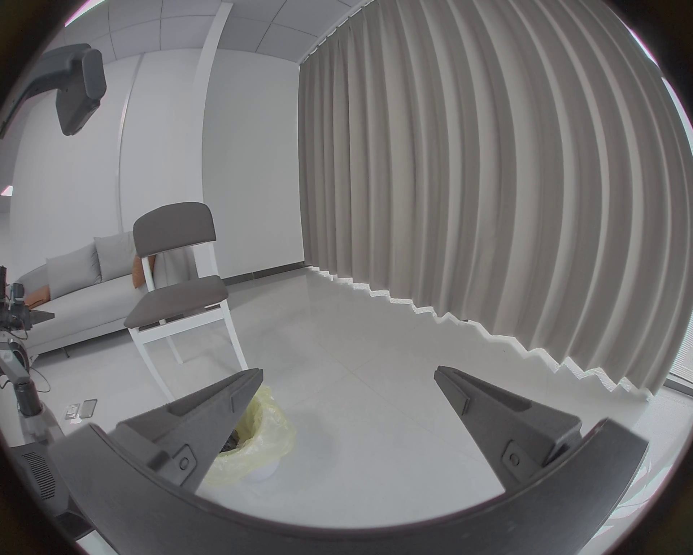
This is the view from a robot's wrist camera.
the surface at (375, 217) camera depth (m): 1.4
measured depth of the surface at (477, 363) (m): 0.8
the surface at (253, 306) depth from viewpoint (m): 1.4
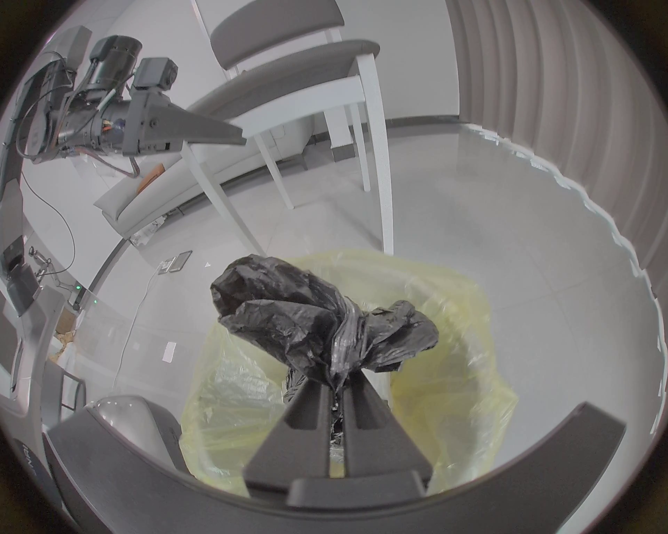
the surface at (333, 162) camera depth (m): 1.0
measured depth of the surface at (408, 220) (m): 0.5
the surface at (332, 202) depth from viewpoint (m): 0.7
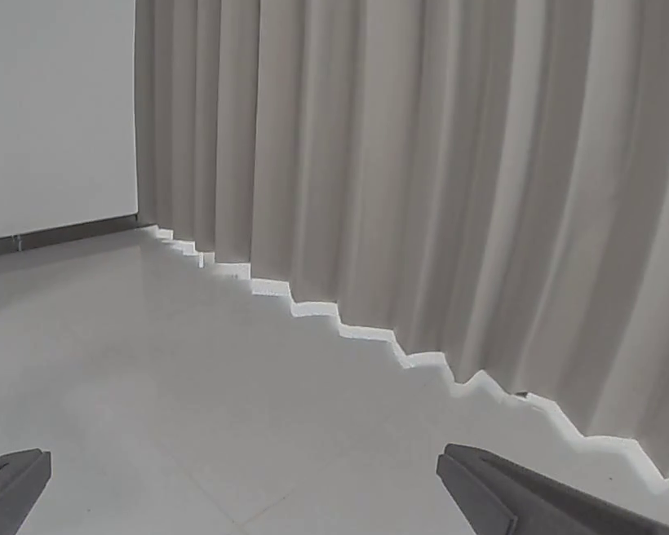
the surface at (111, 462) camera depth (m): 0.8
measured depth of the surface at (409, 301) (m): 1.3
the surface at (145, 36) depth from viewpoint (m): 1.9
